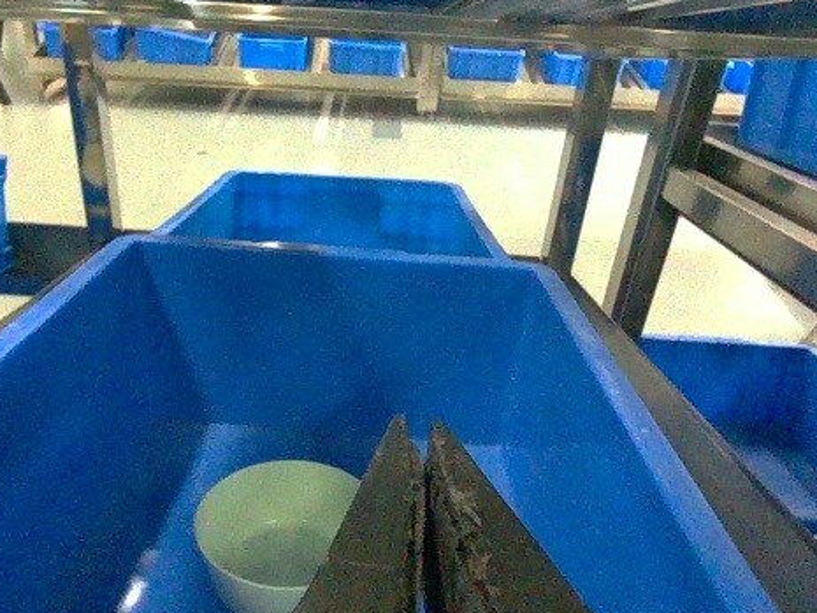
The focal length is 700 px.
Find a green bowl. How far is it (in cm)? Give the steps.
Pixel: (278, 540)
Edges: (225, 605), (297, 460)
Size in pixels = √((297 - 225)² + (605 - 460)²) = 162 px
Actual size ≈ 11.1 cm
Distance from the camera = focal length × actual size / size in pixels = 700 × 11.1 / 162 = 48.0 cm
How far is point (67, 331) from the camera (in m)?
0.443
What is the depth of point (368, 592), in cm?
6.7
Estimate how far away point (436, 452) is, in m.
0.091
